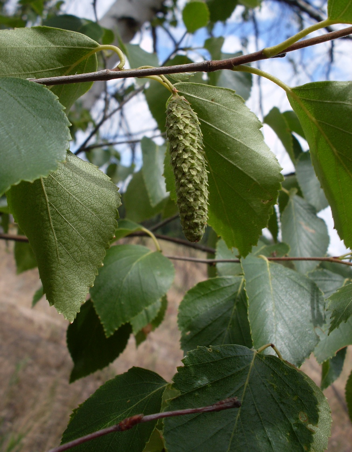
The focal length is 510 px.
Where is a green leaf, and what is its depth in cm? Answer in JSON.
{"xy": [234, 165], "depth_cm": 11.5}
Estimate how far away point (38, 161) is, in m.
0.089
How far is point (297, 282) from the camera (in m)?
0.136
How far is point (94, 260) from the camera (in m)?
0.106
